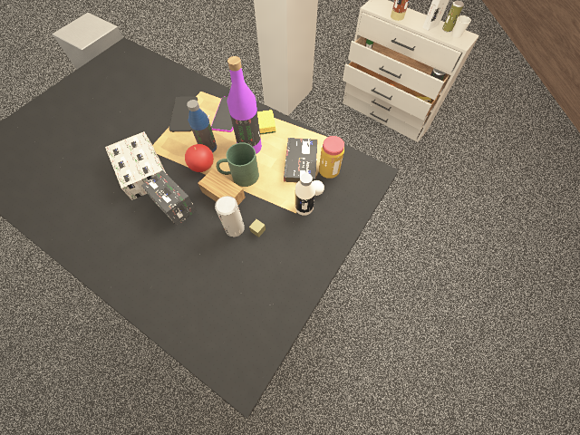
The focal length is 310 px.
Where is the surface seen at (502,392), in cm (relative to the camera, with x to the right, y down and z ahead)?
(102.4, 84.5, 147.8)

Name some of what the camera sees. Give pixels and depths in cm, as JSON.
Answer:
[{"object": "jar", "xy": [331, 157], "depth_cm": 83.1}, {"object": "phone", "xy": [180, 115], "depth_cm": 103.6}, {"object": "bottle", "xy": [200, 126], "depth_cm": 86.5}, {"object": "box", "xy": [300, 159], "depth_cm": 92.6}]

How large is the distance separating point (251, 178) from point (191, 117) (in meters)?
0.233

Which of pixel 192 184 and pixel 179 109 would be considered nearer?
pixel 192 184

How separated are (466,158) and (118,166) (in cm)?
214.3

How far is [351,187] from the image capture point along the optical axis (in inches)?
35.78

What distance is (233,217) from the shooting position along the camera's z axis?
2.429 ft

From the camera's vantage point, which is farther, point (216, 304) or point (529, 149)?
point (529, 149)

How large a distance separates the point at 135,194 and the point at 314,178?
51.8cm

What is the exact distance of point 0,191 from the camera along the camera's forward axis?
91.0 cm

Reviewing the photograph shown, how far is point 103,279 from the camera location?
784mm

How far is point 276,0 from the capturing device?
5.390 feet

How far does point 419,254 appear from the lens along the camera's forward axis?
180.8 centimetres

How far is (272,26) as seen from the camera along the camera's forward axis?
1788mm

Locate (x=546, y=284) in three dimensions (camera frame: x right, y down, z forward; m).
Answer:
(1.441, 0.373, 1.721)

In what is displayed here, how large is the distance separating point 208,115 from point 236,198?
36.0 centimetres

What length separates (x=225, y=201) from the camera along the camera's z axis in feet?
2.405

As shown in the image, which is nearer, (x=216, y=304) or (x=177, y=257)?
(x=216, y=304)
